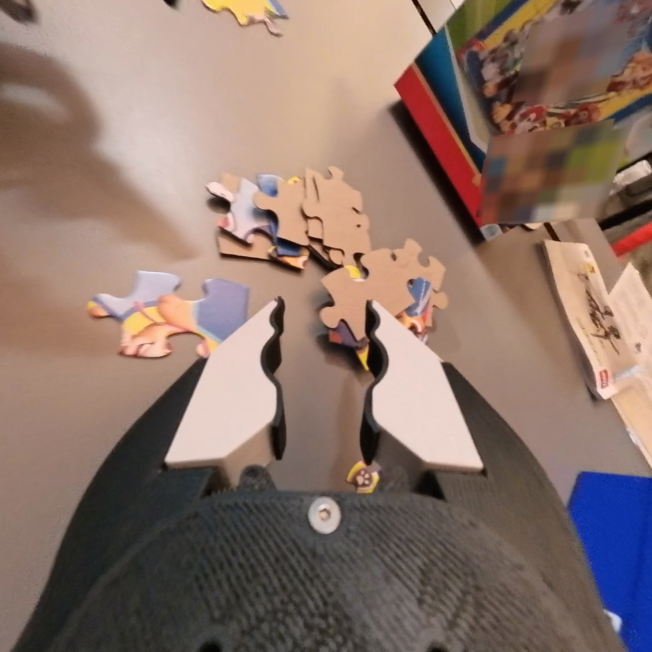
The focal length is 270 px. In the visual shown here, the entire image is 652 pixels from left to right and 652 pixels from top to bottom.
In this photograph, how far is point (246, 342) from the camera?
0.10 m

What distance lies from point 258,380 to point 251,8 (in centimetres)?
31.5

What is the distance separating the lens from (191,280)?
15.4 cm

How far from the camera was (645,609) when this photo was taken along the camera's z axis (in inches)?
6.63

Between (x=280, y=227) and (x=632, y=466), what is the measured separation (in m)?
0.47

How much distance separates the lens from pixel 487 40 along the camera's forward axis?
22.0 centimetres

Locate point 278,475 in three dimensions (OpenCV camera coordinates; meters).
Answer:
(-0.026, 0.082, 0.149)

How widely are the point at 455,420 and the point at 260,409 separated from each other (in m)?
0.05

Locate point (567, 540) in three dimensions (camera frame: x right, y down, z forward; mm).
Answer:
(44, 39, 50)

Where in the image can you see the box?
[529, 106]

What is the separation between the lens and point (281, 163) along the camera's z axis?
0.660ft

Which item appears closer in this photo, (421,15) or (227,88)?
(227,88)

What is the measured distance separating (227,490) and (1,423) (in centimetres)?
11.4

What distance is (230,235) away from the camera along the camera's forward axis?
0.550ft

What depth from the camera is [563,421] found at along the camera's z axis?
0.28 meters

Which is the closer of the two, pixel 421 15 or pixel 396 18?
pixel 396 18

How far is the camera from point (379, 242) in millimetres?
226
